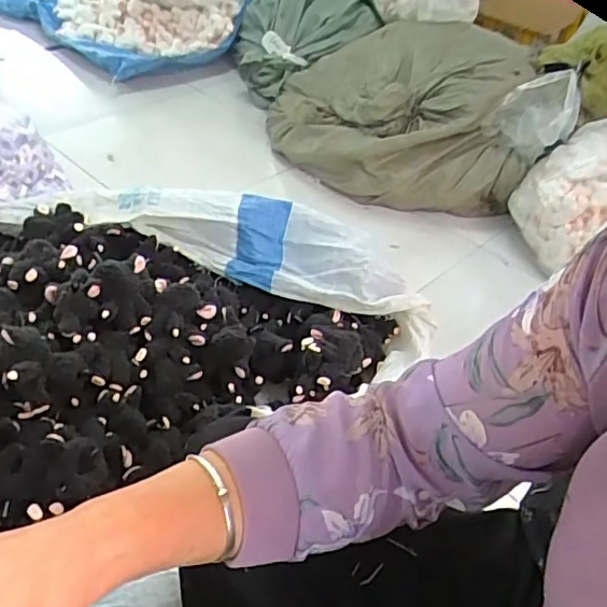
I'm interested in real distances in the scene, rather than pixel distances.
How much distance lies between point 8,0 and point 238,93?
3.265ft

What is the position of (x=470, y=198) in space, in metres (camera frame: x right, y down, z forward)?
(0.442, -0.277, 1.585)

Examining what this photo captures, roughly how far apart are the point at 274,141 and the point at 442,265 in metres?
0.68

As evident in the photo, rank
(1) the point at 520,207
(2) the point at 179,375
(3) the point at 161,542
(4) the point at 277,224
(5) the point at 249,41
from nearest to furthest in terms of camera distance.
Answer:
(3) the point at 161,542
(2) the point at 179,375
(4) the point at 277,224
(1) the point at 520,207
(5) the point at 249,41

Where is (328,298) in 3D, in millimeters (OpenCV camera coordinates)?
(49, -9, 1157)

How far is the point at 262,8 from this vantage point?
2135 millimetres

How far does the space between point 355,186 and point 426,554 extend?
121.7 cm

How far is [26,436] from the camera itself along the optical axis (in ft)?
2.84

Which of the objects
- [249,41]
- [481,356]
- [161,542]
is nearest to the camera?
[161,542]

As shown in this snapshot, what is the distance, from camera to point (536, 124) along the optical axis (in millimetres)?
1496

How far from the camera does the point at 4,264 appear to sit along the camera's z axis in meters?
1.09

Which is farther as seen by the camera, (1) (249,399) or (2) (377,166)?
(2) (377,166)

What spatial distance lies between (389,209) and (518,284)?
38.1 cm

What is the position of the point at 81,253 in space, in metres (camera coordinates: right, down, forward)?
(-0.452, -0.102, 1.219)

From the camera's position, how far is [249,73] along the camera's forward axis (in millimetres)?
1980

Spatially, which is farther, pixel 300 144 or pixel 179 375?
pixel 300 144

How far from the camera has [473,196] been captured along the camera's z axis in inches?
62.22

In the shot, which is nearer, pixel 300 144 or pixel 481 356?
pixel 481 356

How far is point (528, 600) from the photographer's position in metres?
0.47

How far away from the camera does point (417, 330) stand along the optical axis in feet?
3.88

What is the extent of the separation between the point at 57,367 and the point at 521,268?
1099 mm

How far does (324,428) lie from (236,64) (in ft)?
6.26

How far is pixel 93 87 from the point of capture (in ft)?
6.73
